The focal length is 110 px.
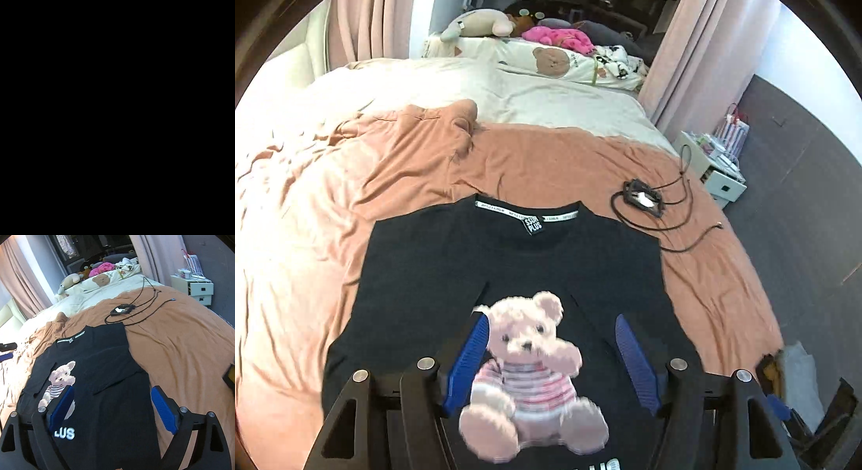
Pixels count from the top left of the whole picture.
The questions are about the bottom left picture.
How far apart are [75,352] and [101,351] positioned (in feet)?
0.449

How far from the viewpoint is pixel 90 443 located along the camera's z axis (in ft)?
0.600

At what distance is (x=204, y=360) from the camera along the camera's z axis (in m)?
0.241

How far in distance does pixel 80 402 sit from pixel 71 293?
1.485 m

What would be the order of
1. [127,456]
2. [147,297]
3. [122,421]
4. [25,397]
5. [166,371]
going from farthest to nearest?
[147,297] > [25,397] > [166,371] > [122,421] > [127,456]

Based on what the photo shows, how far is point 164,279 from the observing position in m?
1.109

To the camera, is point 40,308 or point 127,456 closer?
point 127,456

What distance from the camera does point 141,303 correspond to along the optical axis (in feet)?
1.705

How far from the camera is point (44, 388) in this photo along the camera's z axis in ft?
1.192

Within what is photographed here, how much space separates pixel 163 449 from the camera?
144mm

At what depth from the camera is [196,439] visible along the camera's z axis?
13.1 cm

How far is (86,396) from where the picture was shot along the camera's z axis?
0.283 m

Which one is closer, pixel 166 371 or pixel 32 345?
pixel 166 371

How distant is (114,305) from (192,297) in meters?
0.930

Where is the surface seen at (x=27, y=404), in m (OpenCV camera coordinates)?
(-0.356, 0.205, 0.318)

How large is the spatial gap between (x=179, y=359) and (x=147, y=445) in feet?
0.728

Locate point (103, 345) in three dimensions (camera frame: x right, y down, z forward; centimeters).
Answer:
(-4.8, -2.5, 40.3)
